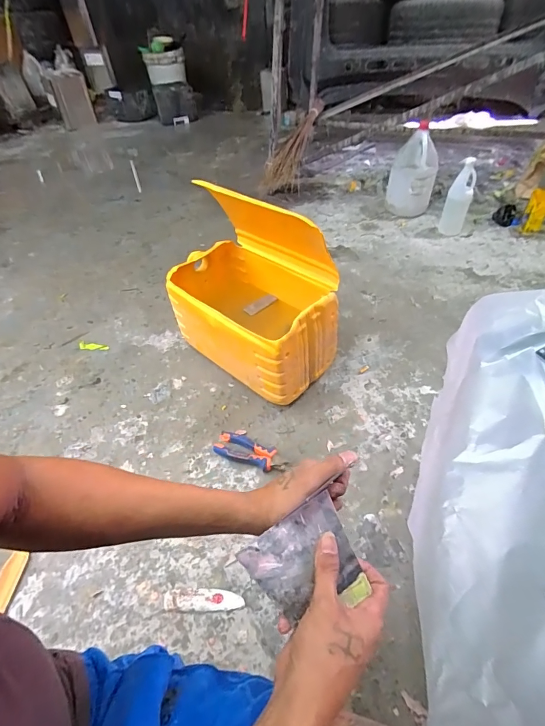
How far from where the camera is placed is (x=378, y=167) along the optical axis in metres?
1.95

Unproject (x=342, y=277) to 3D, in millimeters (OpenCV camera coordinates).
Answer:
(244, -298, 1321)

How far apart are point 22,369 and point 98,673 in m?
0.93

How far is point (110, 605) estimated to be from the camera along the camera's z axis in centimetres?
65.5

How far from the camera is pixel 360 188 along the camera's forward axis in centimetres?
177.6

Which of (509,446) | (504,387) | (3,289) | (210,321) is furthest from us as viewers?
(3,289)

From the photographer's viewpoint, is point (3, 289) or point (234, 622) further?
point (3, 289)

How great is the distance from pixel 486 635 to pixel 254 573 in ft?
1.07

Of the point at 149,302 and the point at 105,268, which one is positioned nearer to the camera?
the point at 149,302

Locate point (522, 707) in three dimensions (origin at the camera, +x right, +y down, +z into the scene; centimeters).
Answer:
(25.8, 35.5, 38.7)

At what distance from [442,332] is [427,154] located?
0.78 m

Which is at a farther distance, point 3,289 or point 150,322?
point 3,289

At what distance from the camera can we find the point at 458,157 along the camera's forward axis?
6.475 ft

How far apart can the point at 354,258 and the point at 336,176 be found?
0.78m

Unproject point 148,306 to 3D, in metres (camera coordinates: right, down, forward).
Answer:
(-0.408, -0.185, 1.249)

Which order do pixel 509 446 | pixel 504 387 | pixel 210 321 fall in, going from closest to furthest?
pixel 509 446
pixel 504 387
pixel 210 321

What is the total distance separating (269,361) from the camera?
78.7 cm

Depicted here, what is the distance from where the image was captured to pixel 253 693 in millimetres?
333

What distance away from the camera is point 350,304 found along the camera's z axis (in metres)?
1.20

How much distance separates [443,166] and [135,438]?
1.96m

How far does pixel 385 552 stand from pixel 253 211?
2.385 feet

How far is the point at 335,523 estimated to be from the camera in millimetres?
383

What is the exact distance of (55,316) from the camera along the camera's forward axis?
1246 millimetres
